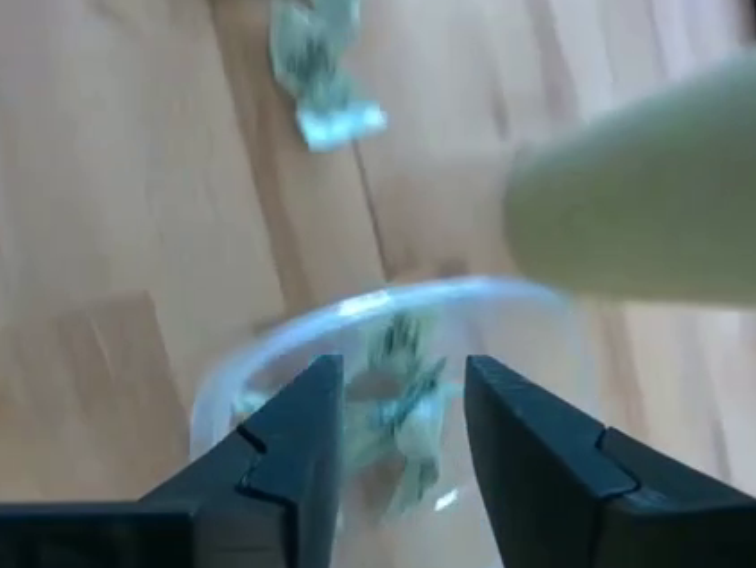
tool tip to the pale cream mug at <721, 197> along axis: 8.4 centimetres
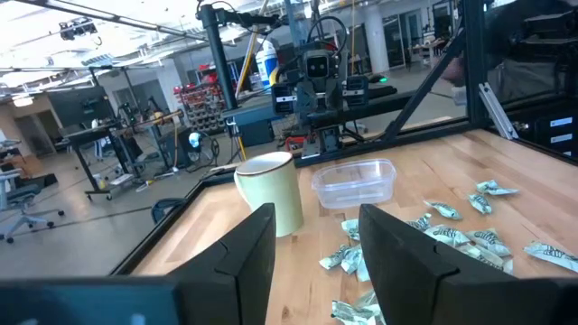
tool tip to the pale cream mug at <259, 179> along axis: 25.7 centimetres
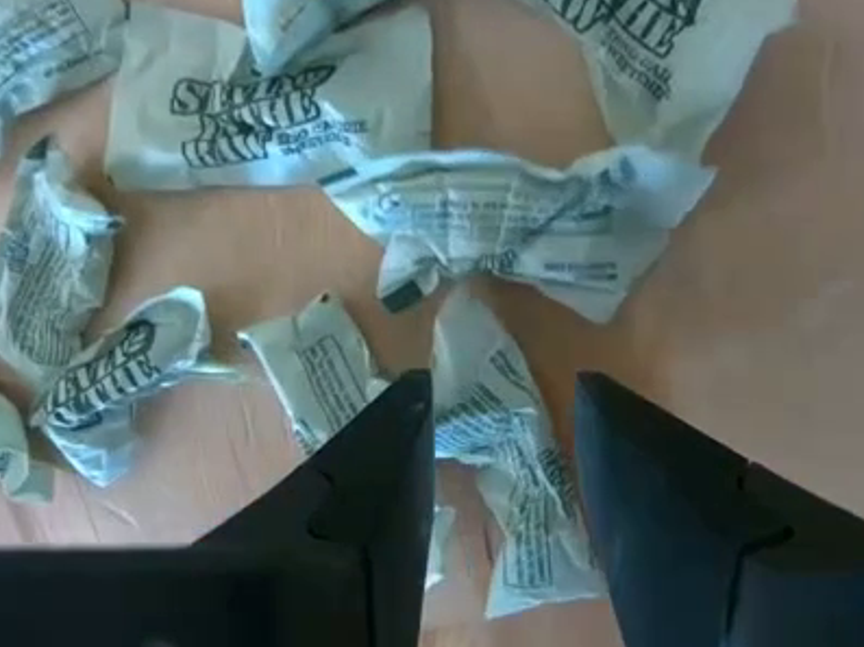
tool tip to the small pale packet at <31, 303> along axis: 3.2 centimetres
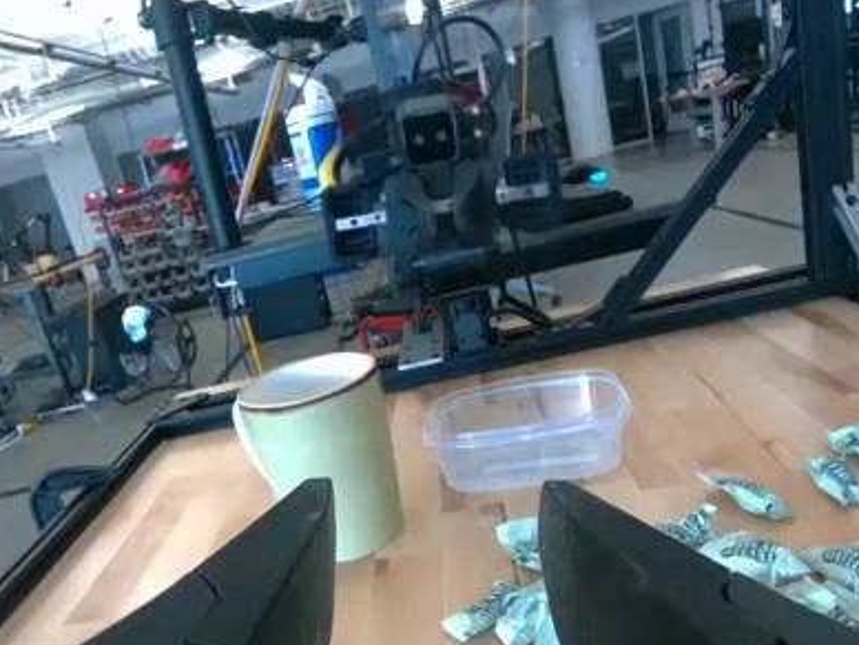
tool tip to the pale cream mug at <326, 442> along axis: 26.5 centimetres
